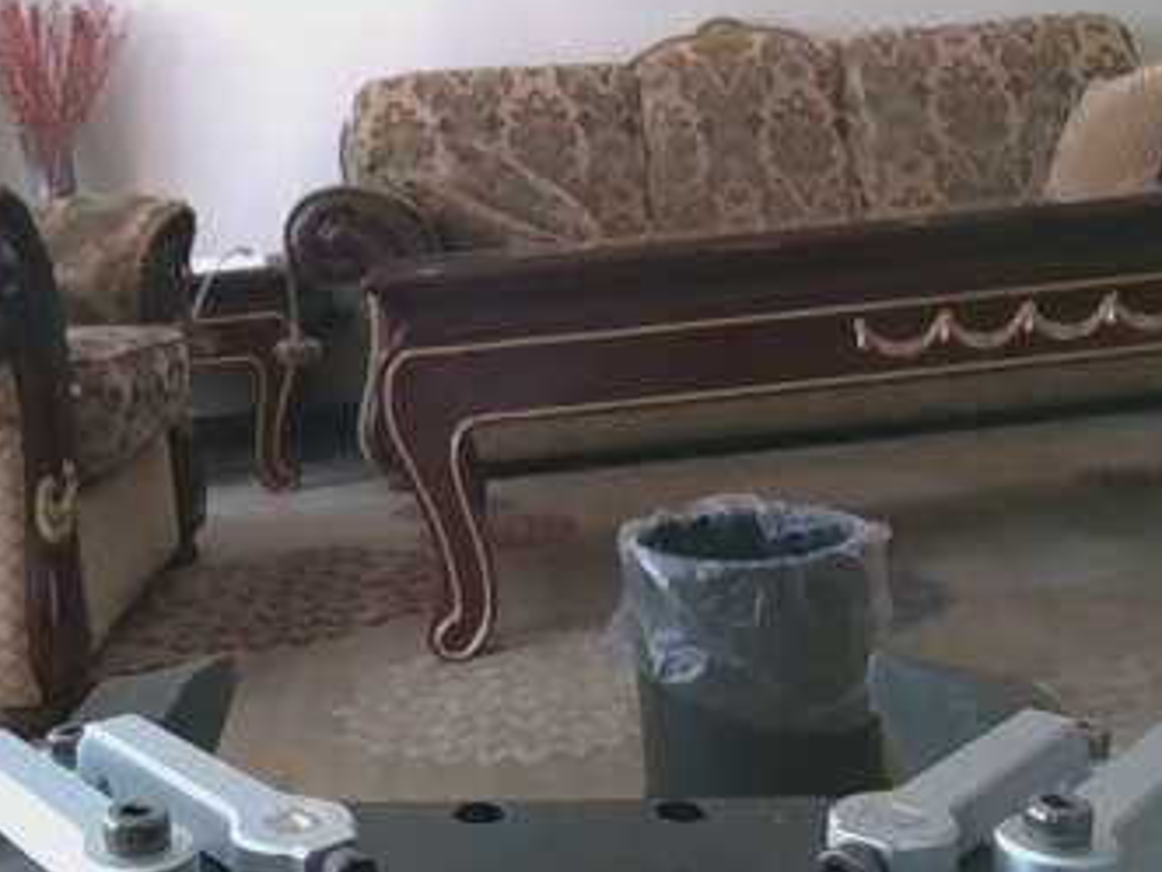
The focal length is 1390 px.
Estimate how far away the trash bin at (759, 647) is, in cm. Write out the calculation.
Physical size ≈ 19.5 cm
Edges: (635, 647), (869, 647)
Size in pixels = 869 − 635 = 234 px
Distance = focal length × physical size / size in pixels = 1390 × 19.5 / 234 = 115.8 cm
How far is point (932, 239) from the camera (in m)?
1.702
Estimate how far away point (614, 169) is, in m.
3.507
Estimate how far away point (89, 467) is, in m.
1.806
